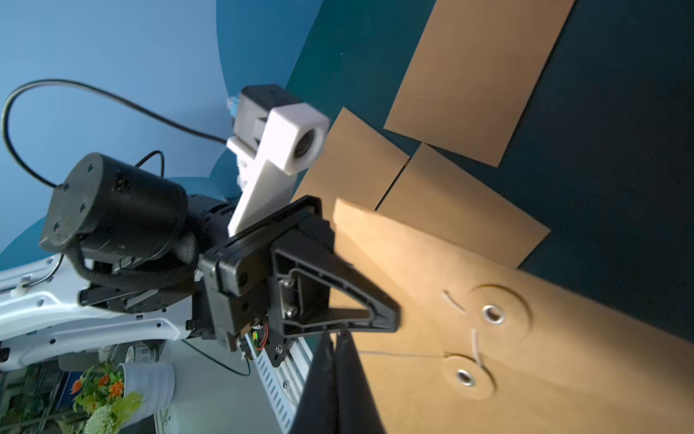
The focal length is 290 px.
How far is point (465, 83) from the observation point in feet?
1.189

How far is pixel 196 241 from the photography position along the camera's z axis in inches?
8.48

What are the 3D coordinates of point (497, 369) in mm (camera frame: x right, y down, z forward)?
(67, 63, 140)

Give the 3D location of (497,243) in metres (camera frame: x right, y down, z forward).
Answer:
(0.160, 0.025, 0.320)

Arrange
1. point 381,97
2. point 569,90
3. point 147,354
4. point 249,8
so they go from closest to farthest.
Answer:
point 569,90, point 381,97, point 249,8, point 147,354

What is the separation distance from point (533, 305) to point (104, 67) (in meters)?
0.686

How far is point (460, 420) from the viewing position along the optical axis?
16.4cm

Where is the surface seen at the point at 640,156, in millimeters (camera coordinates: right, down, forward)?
(251, -50, 258)

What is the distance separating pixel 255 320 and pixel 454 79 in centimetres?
35.7

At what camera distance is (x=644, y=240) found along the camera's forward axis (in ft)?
0.831

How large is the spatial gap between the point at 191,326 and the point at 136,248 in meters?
0.290

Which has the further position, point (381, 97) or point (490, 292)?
point (381, 97)

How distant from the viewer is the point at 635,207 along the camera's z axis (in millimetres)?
258

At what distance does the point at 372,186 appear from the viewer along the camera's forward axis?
0.437 m

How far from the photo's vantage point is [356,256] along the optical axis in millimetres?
165

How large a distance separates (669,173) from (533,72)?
0.476ft

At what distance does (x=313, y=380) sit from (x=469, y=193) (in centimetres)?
31.2

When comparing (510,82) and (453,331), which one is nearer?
(453,331)

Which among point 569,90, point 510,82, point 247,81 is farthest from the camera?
point 247,81

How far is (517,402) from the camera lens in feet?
0.464

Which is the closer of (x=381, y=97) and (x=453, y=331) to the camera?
(x=453, y=331)

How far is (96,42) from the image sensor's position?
0.449 m

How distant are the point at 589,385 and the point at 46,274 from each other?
0.396 metres
